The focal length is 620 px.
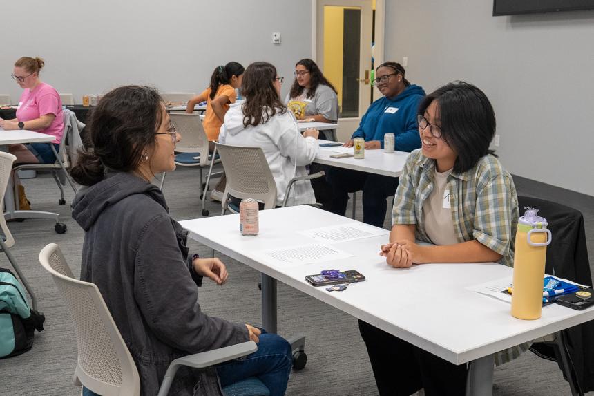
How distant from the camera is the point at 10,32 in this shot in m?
7.52

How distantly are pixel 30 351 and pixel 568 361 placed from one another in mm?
2258

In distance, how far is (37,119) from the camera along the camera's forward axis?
5.11m

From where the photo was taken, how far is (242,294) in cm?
349

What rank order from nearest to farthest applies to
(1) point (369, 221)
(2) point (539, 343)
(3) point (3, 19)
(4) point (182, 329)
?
1. (4) point (182, 329)
2. (2) point (539, 343)
3. (1) point (369, 221)
4. (3) point (3, 19)

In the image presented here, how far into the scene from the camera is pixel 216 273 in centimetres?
186

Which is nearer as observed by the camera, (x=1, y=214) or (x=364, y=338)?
(x=364, y=338)

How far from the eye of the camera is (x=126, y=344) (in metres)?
1.42

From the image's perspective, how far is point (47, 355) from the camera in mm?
2779

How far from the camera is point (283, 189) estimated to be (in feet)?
11.9

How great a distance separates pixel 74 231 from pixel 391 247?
3.66 m

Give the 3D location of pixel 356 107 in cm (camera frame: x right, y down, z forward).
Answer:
(93, -142, 973)

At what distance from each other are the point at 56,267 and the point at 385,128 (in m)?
3.13

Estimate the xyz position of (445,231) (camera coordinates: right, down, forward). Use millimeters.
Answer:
(480, 109, 2004)

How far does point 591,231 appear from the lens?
479 centimetres

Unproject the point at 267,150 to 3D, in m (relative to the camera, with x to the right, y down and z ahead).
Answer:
(-0.17, -0.28, 3.64)

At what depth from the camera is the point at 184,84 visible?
8547 mm

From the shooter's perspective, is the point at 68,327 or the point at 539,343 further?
the point at 68,327

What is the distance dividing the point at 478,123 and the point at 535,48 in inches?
185

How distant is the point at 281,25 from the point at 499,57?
11.9 ft

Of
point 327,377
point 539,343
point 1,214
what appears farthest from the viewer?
point 1,214

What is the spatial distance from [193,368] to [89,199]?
471 mm

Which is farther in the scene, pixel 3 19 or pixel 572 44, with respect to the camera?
pixel 3 19
